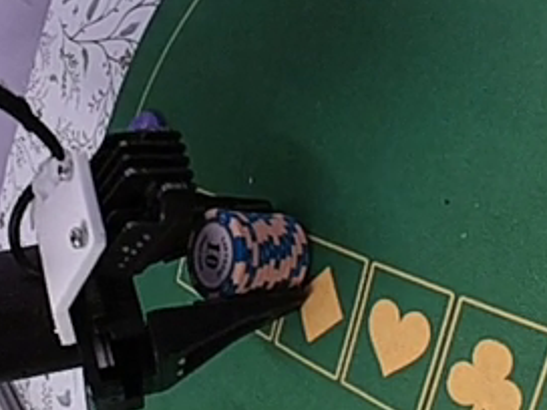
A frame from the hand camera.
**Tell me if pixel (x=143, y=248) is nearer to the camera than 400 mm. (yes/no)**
yes

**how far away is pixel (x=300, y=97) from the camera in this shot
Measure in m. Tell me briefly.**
From the viewpoint of this photo, pixel (x=300, y=97) is 0.32 m away.

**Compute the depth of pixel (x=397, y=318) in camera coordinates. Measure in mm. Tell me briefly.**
Measured from the camera, pixel (x=397, y=318) is 270 mm away.

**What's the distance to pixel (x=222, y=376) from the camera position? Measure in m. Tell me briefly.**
The camera sees pixel (x=222, y=376) at a depth of 0.35 m.

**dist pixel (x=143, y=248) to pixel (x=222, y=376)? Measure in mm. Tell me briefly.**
The estimated distance from pixel (x=222, y=376) to pixel (x=143, y=248) is 152 mm.

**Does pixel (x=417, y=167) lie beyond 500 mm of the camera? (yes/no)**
no

